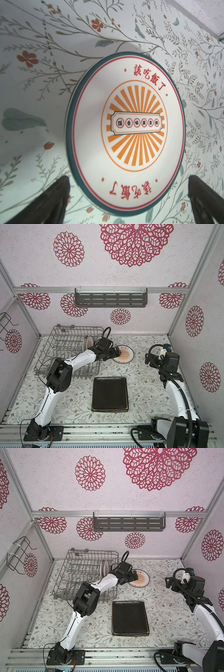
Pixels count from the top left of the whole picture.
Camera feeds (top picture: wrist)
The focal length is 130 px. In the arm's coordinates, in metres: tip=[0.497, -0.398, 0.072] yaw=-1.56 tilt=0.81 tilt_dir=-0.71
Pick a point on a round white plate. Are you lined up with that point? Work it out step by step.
Round white plate: at (126, 124)
Where the gripper would land if lowered straight down: (103, 166)
Offset right in the picture ≈ 0.030 m
Offset up in the picture ≈ 0.042 m
Picture right, in the arm's axes = (cos(yaw), sin(yaw)) = (cos(-1.56), sin(-1.56)) = (0.011, -1.000)
Picture up, in the arm's axes = (-sin(yaw), cos(yaw)) = (1.000, 0.011)
Move = offset right * picture right + offset up * picture up = 0.030 * (0.011, -1.000) + 0.042 * (1.000, 0.011) = (0.042, -0.030) m
Target = tip + move = (0.497, -0.398) + (0.042, -0.030) = (0.539, -0.428) m
Length of the move = sqrt(0.042^2 + (-0.030)^2) = 0.052 m
Lined up (within 0.02 m)? 0.052 >= 0.02, so no
